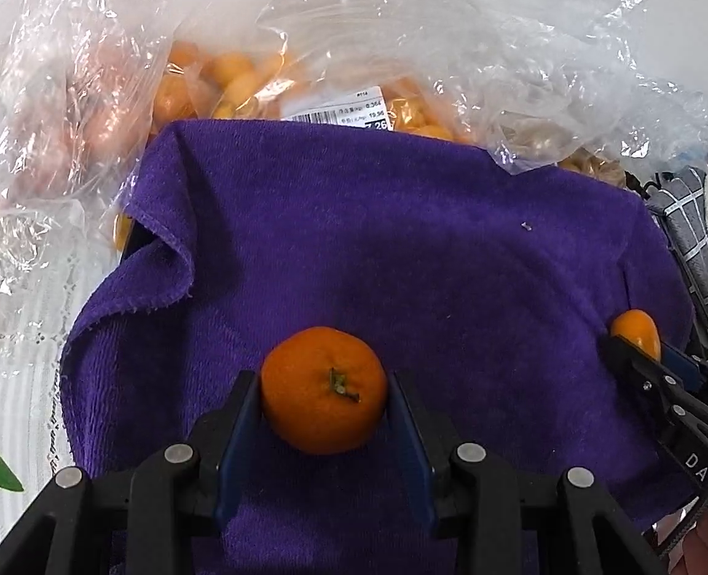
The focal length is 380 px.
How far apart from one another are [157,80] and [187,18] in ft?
0.248

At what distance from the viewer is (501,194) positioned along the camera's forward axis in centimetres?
20.4

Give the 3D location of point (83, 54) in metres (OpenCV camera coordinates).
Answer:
(-0.127, -0.113, 0.120)

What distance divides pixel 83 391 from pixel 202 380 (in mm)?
49

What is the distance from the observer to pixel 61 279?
5.46 inches

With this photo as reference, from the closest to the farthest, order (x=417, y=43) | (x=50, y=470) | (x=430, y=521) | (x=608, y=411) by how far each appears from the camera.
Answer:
(x=430, y=521) < (x=50, y=470) < (x=608, y=411) < (x=417, y=43)

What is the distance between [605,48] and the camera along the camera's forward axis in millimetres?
185

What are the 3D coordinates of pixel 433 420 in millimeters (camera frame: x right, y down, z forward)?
(21, 34, 92)

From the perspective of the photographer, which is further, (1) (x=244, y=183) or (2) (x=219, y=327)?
(1) (x=244, y=183)

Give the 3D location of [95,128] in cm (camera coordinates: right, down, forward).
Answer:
(-11.8, -7.4, 13.3)

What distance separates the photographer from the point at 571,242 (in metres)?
0.215

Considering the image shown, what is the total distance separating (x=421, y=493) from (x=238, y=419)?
1.91 inches

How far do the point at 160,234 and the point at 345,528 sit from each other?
0.414 feet

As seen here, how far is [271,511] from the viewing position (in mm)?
115

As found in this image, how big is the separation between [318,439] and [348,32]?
20.2 cm

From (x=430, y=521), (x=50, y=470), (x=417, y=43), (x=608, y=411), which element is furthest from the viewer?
(x=417, y=43)

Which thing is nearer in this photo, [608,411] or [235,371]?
[235,371]

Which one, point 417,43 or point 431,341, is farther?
point 417,43

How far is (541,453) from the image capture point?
14.8 centimetres

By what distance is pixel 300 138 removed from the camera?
0.546 ft

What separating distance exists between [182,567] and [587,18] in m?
0.327

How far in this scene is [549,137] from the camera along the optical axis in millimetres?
212

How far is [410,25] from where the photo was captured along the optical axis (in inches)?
7.60
